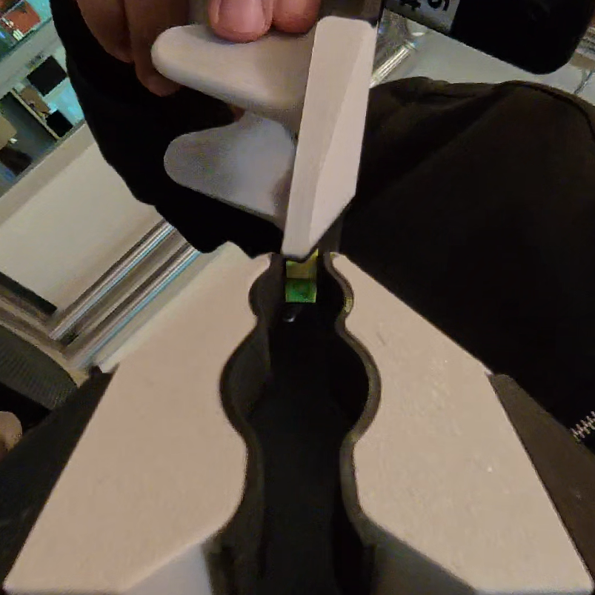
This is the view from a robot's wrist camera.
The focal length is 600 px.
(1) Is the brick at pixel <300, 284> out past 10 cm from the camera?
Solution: yes
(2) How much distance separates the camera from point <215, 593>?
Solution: 6.9 cm or so.
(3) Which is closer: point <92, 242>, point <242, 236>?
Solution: Point <242, 236>.
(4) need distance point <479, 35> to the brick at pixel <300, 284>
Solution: I'd say 16.0 cm.
